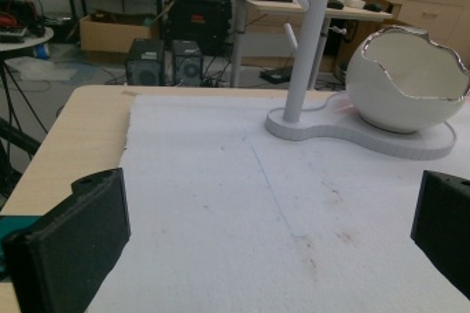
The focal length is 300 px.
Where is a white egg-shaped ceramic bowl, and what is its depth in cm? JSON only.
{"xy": [408, 78], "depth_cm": 39.8}
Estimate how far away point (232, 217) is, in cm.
23.7
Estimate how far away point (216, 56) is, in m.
2.70
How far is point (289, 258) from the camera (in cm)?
21.0
